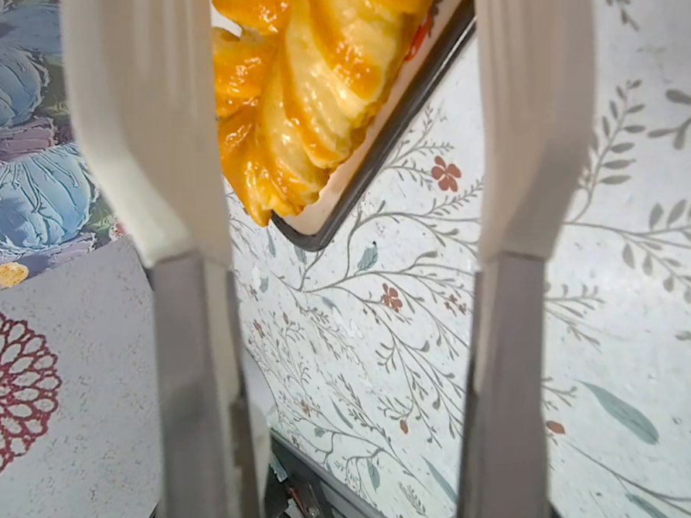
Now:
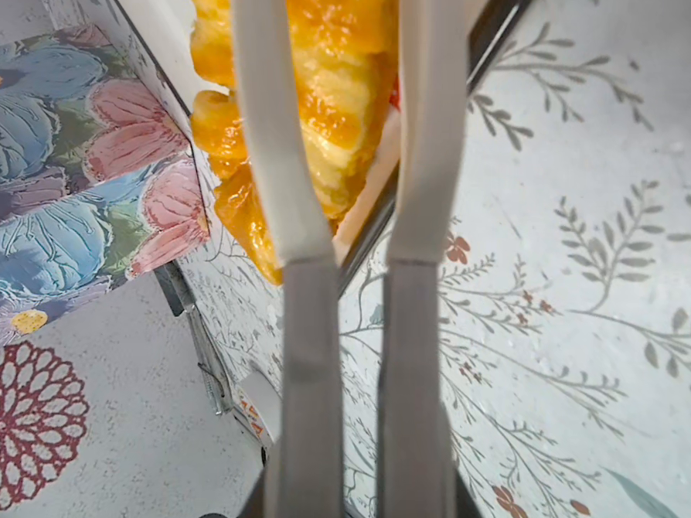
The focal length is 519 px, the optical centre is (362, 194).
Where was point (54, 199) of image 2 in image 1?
[42, 148]
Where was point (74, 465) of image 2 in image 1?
[44, 439]
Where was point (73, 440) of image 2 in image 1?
[44, 414]
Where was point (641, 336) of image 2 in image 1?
[619, 239]
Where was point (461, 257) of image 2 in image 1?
[452, 184]
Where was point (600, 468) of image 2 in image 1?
[577, 382]
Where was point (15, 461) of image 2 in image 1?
out of view
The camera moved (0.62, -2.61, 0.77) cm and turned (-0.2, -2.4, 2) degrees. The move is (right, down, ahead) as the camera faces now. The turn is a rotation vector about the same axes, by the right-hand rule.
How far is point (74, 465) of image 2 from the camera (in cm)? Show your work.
In image 1: (44, 439)
Lens distortion: small, but non-square pixels can throw off triangulation
Depth ≈ 74.2 cm
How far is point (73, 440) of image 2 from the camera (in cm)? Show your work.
In image 1: (44, 414)
Lens distortion: small, but non-square pixels can throw off triangulation
Depth ≈ 74.3 cm
